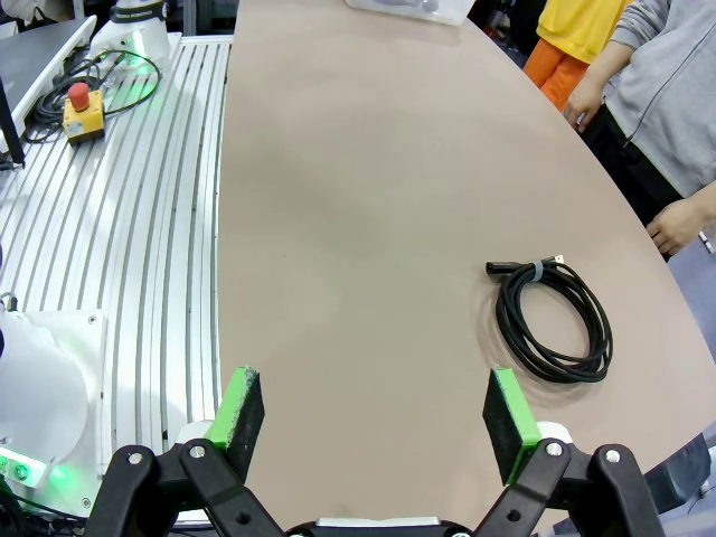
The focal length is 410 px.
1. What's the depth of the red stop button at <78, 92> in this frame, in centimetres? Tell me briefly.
Maybe 50.9 cm.
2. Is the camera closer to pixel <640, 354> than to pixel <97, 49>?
yes
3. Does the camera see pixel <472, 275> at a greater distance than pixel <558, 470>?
yes
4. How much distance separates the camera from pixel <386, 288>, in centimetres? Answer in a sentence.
The camera is 35.4 cm from pixel <386, 288>.
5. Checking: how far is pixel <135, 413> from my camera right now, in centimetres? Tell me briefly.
Looks like 37.4 cm.
